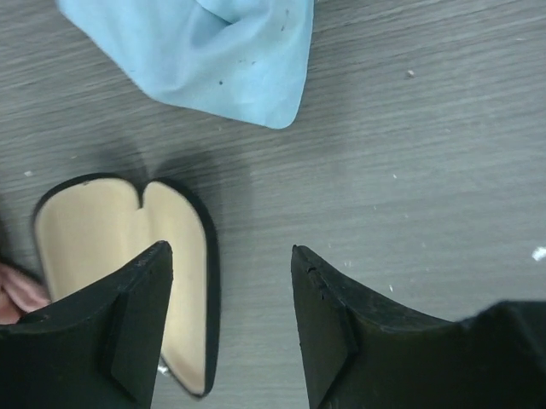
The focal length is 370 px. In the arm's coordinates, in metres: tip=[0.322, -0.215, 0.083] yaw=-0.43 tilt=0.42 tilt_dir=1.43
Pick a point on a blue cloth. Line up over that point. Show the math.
Blue cloth: pixel (212, 54)
Going straight down, the gripper lands at: (247, 183)
Gap right in the image: about -0.015 m
Gap up in the image: about 0.070 m
Image right, in the arm's axes = (cos(yaw), sin(yaw)) = (cos(-0.43), sin(-0.43)) = (0.909, -0.417)
Image up, in the arm's axes = (-sin(yaw), cos(yaw)) = (0.417, 0.909)
Move = gap right * image right + gap up * image up = -0.015 * (0.909, -0.417) + 0.070 * (0.417, 0.909) = (0.016, 0.070) m
New position = tip + move = (0.322, -0.215) + (0.016, 0.070) = (0.338, -0.145) m
Distance to move = sqrt(0.016^2 + 0.070^2) = 0.072 m
Lined up already (within 0.02 m)? 0.072 >= 0.02, so no
